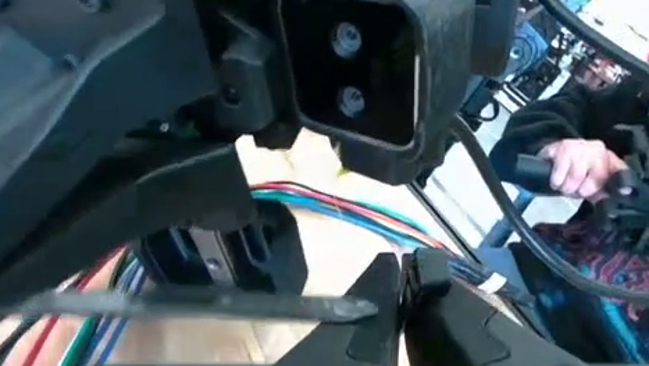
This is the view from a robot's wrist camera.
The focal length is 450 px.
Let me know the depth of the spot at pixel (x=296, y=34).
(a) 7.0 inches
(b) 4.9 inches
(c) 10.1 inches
(b)
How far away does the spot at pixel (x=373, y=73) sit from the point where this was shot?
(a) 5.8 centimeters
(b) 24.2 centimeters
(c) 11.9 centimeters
(c)
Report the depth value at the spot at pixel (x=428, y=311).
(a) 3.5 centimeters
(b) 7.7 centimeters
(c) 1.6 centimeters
(b)
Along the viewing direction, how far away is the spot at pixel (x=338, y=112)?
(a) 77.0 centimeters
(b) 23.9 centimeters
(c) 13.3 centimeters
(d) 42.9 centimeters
(c)
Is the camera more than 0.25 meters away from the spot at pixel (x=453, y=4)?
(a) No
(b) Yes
(a)
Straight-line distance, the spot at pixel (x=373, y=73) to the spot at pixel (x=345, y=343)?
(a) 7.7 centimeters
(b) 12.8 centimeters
(a)
